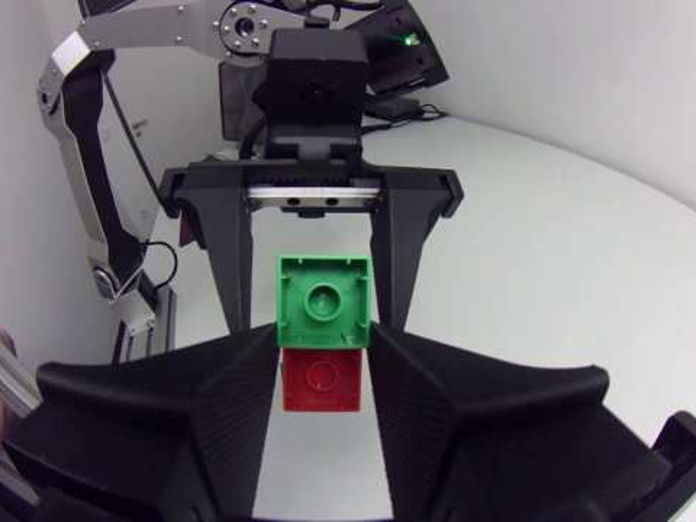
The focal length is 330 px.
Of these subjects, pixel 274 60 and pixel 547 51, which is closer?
pixel 274 60

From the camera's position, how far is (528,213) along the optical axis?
473 mm

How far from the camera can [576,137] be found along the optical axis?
576mm

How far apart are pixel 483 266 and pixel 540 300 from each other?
0.10 m

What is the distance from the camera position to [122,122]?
6.855 ft

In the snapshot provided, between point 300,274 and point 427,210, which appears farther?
point 427,210

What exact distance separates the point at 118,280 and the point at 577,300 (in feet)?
1.95

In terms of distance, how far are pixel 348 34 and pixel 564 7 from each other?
2.151 ft

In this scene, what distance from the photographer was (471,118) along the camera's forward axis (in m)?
0.89

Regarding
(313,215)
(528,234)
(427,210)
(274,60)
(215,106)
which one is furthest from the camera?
(215,106)

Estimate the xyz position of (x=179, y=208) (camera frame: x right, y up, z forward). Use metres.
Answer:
(-0.089, 0.027, 0.156)

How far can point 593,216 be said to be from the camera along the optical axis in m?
0.42

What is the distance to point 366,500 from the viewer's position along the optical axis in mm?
227

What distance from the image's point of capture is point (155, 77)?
205.8 centimetres

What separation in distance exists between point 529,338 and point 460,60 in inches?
32.39

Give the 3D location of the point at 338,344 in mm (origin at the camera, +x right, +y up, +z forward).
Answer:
(-3, -28, 107)

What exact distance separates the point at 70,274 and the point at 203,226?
192.1 cm

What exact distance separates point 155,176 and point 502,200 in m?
2.87

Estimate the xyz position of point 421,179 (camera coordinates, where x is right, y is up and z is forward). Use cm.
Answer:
(3.9, 4.3, 16.8)

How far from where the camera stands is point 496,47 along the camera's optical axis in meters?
0.64

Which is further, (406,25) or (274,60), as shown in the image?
(406,25)

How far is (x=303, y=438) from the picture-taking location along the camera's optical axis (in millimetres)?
289

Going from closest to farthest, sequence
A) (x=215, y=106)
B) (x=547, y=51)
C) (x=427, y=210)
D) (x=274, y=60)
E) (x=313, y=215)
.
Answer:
(x=274, y=60) < (x=427, y=210) < (x=313, y=215) < (x=547, y=51) < (x=215, y=106)
